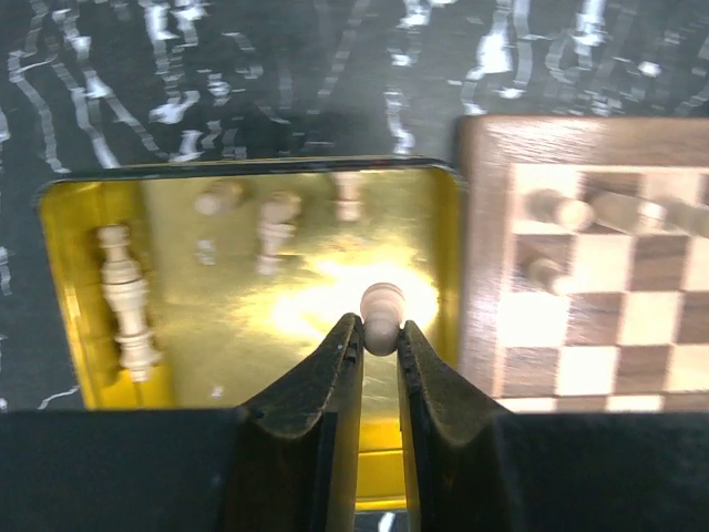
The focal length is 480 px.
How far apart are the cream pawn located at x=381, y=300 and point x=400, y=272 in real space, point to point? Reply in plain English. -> approx 0.105 m
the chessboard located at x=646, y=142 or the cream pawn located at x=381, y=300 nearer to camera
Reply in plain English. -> The cream pawn is nearer the lens.
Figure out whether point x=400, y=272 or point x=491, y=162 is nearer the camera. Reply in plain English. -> Point x=491, y=162, it seems.
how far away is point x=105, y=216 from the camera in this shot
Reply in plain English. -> It's 0.244 m away.
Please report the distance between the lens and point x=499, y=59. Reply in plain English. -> 0.229 m, roughly.
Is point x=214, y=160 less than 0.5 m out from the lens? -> Yep
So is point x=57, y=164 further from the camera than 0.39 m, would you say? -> Nope
